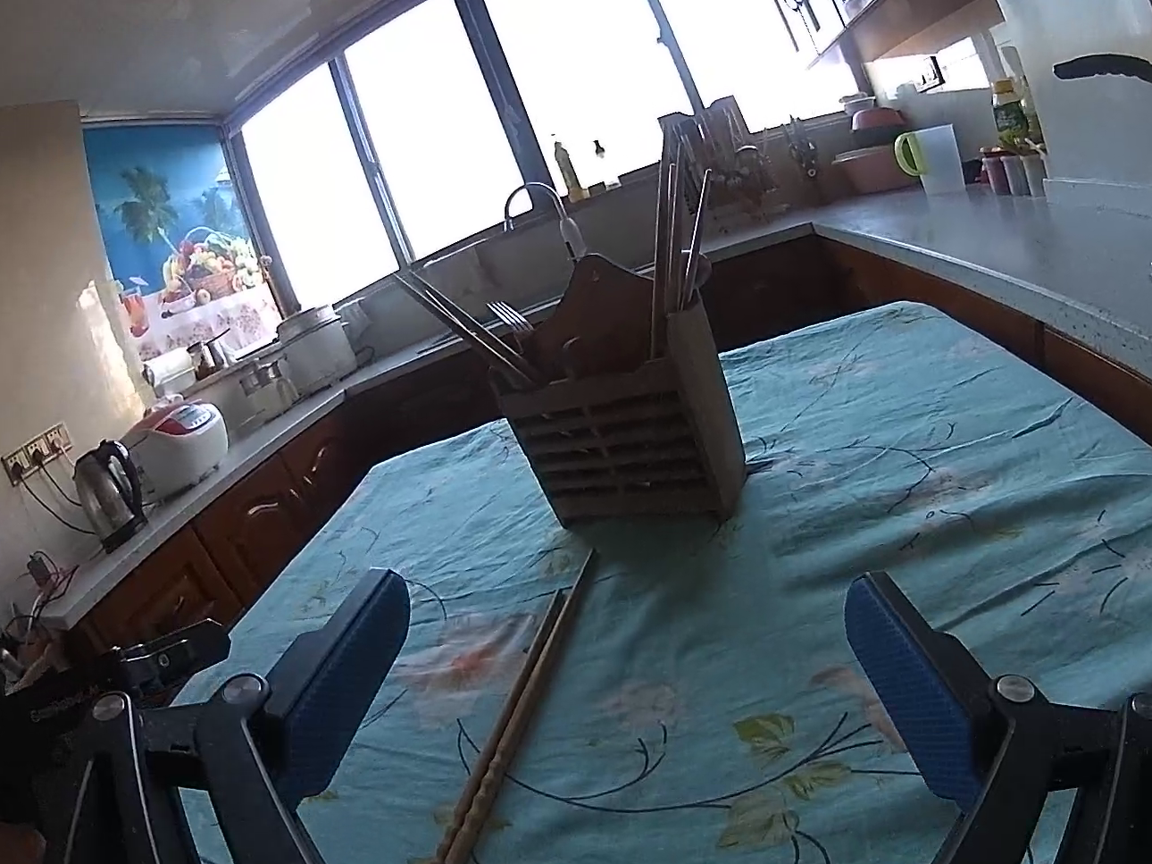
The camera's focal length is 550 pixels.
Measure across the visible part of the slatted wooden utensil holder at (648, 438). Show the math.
Actual size ≈ 15.5 cm
Edges: (539, 482), (731, 400)
Size in pixels = sqrt((731 - 539)^2 + (482 - 400)^2) = 209 px
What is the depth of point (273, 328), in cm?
211.4
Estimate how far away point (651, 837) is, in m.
0.166
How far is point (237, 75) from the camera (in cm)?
164.6
